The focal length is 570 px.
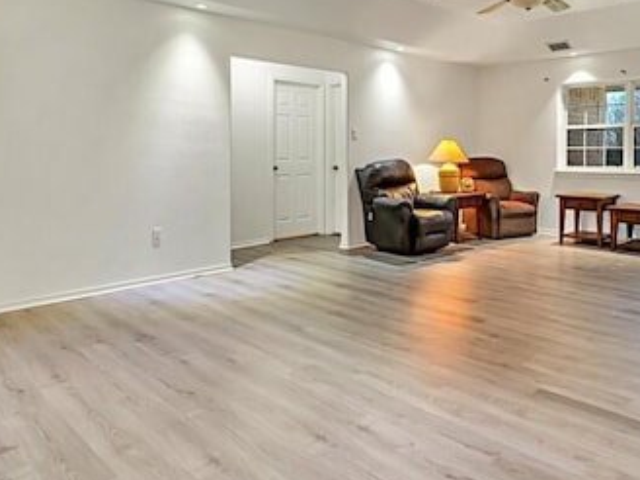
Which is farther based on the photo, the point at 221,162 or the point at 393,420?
the point at 221,162

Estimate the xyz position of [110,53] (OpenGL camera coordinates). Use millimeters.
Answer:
(-1709, 1552, -4786)

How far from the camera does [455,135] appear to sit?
26.5 ft

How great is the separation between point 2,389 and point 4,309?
1.63 m

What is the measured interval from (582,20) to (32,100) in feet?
18.5

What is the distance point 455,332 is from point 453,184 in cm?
400

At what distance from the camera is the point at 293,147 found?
309 inches

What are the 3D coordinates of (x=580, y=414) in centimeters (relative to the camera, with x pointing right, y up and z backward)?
(117, -78, -248)

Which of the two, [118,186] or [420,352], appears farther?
[118,186]

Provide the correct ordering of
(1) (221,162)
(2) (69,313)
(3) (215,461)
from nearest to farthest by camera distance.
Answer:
(3) (215,461) < (2) (69,313) < (1) (221,162)

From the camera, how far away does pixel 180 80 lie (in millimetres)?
5227

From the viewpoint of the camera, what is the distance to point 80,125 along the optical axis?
15.4 ft

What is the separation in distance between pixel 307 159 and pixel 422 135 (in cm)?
166

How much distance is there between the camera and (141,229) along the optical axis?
5.17m

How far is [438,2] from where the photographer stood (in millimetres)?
5683

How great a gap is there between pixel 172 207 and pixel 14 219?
1281 mm

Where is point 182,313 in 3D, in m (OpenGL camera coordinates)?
(-0.98, -0.52, -4.31)

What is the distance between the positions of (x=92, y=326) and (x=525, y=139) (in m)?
6.25

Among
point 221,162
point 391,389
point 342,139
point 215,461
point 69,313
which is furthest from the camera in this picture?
point 342,139

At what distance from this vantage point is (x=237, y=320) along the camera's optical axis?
13.4 ft

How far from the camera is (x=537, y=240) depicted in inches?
286

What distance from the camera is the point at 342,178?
22.2ft

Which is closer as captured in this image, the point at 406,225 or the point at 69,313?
the point at 69,313
